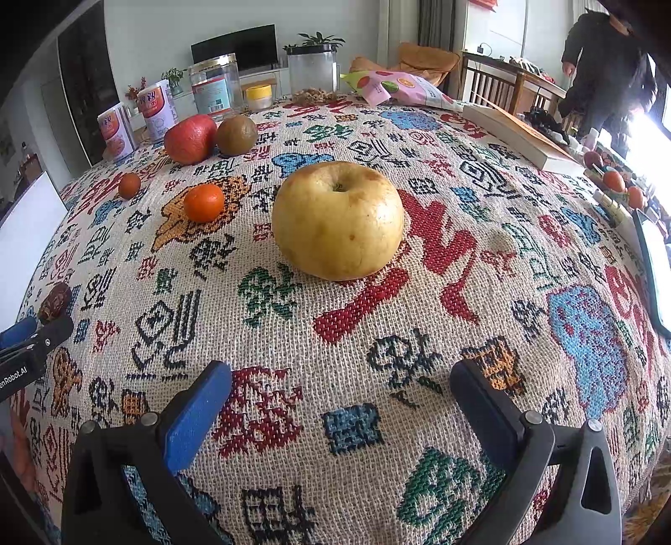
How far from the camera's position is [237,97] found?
1.136 ft

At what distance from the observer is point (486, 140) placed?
0.914ft

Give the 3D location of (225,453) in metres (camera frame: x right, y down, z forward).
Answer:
(-0.049, 0.071, 0.087)

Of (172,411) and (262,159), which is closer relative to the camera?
(172,411)

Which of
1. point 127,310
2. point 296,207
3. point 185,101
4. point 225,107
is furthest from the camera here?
point 185,101

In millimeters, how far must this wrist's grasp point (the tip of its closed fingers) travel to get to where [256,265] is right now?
74

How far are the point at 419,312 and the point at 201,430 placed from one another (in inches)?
4.37

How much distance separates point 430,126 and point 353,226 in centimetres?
29.7

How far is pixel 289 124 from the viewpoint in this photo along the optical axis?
30.1 centimetres

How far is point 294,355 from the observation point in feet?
0.38

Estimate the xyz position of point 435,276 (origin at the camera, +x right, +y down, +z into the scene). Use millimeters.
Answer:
(55, -7, 140)

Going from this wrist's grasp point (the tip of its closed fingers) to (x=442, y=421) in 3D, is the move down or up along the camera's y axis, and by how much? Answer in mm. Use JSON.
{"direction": "down", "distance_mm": 21}

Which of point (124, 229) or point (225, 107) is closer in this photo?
point (124, 229)

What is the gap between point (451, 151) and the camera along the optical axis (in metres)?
0.24

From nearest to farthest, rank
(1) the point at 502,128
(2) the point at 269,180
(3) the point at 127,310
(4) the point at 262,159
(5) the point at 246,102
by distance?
(3) the point at 127,310
(2) the point at 269,180
(4) the point at 262,159
(1) the point at 502,128
(5) the point at 246,102

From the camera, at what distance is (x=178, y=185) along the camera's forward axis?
219mm

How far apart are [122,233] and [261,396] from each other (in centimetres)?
21.4

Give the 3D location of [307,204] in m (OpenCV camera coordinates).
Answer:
(-0.014, -0.036, 0.106)

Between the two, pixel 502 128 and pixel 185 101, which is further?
pixel 185 101

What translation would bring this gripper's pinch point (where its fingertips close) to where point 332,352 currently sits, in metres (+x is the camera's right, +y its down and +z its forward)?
(-0.004, -0.007, -0.012)

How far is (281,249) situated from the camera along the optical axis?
0.12m

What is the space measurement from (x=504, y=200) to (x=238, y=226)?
226 mm

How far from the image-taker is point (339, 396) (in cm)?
10.4

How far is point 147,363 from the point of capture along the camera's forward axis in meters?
0.11

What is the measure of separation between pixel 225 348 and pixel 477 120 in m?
0.48

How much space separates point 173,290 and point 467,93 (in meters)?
2.44

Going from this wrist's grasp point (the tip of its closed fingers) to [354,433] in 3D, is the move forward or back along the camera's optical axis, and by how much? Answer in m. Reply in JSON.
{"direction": "back", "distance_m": 0.034}
